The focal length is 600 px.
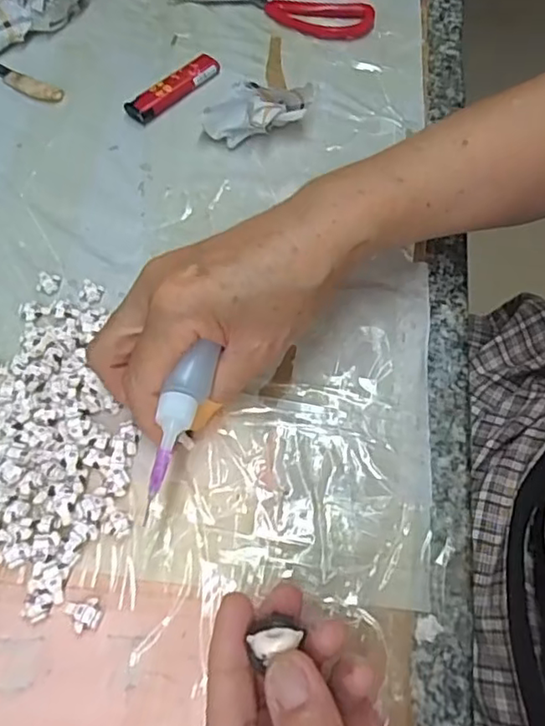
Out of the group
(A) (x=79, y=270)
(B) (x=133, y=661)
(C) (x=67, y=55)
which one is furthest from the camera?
(C) (x=67, y=55)

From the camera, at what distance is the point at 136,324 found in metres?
0.276

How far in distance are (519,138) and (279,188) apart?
154 millimetres

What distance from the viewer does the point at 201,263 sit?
260 millimetres

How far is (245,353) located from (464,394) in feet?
0.421

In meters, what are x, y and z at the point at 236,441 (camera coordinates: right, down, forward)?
(-0.017, 0.037, 0.310)

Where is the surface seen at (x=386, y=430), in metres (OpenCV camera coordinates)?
(0.059, 0.033, 0.311)

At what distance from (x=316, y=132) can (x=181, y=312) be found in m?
0.213

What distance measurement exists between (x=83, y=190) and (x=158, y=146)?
0.057 meters

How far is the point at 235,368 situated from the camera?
0.928ft

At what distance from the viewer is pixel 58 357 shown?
32.6 centimetres

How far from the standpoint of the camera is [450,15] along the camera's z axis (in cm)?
47.3

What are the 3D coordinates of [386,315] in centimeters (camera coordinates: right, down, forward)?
(6.6, -2.9, 34.0)

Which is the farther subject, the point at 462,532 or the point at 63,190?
the point at 63,190

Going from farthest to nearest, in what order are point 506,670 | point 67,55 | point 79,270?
point 67,55, point 79,270, point 506,670

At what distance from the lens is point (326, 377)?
0.323 metres

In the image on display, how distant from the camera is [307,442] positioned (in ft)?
1.015

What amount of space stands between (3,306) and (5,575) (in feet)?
0.464

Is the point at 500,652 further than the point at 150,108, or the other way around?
the point at 150,108

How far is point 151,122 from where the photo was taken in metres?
0.405

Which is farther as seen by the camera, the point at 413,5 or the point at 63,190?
the point at 413,5

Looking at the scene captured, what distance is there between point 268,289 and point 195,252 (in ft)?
0.122

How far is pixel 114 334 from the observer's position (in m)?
0.280
